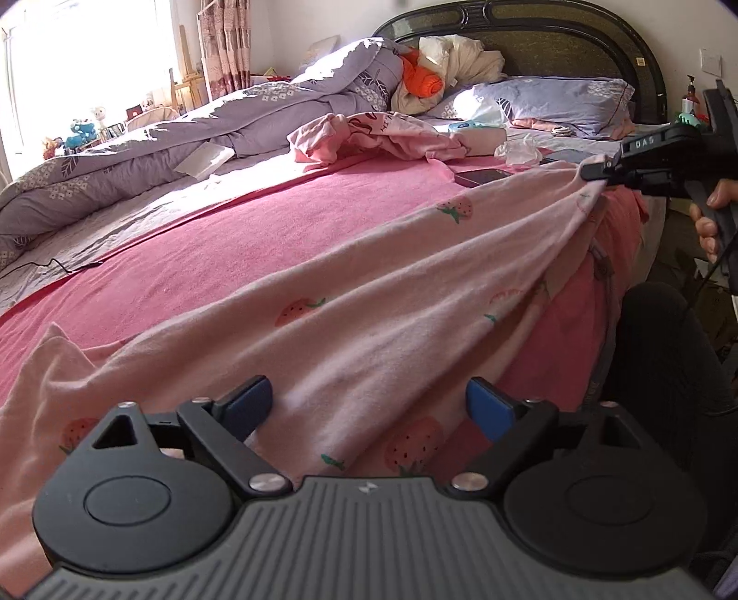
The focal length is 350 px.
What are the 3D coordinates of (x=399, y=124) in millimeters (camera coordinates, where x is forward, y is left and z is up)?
(566, -51, 318)

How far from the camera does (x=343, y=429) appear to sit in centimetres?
13.5

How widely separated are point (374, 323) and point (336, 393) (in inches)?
1.84

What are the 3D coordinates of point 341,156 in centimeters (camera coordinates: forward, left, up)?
(64.5, 6.0, 28.6)

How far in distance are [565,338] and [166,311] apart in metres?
0.311

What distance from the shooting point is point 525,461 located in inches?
2.66

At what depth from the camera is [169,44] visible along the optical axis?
160.2 cm

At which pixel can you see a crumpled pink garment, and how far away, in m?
[369,134], 0.609 m

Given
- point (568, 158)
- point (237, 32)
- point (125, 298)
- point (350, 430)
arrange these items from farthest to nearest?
point (237, 32) > point (568, 158) > point (125, 298) > point (350, 430)

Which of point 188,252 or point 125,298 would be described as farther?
point 188,252

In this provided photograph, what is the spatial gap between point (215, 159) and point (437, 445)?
0.907 meters

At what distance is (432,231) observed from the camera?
0.241 m

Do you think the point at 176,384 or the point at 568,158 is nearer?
the point at 176,384

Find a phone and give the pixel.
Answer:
(482,176)

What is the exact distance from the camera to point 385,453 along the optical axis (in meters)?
0.134

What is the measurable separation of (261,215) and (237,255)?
0.128 m

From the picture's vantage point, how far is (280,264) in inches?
11.52

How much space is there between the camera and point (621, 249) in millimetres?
305

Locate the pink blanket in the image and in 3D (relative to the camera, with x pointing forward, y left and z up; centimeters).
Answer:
[277, 222], at (39.5, 11.2, 9.3)

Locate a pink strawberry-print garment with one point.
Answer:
(369,300)

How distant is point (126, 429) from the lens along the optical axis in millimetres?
74
